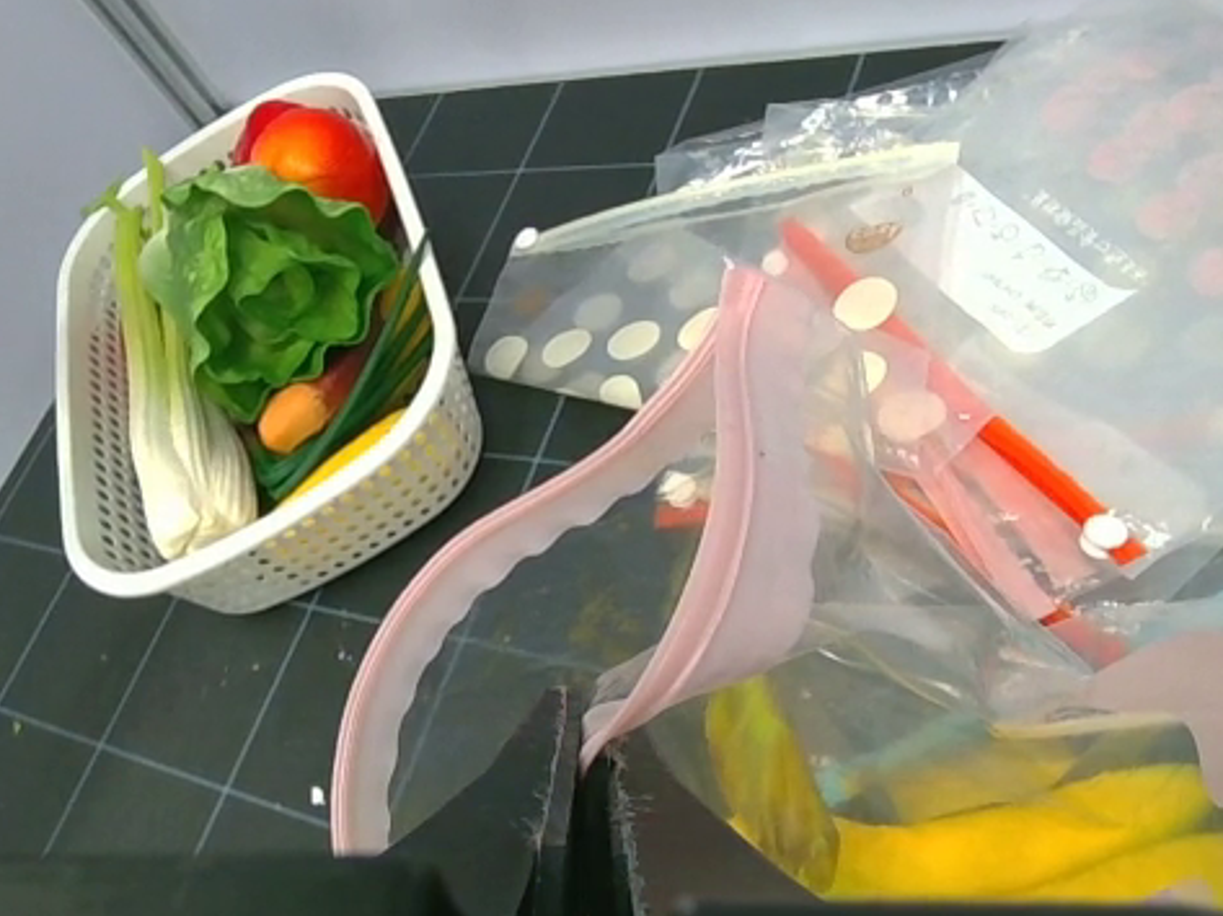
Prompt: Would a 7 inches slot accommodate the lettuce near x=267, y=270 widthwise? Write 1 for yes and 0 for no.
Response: 1

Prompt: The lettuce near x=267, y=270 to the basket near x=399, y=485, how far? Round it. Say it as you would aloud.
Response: five inches

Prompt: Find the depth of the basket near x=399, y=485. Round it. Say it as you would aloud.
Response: twenty inches

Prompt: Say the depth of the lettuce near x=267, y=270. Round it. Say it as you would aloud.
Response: nineteen inches

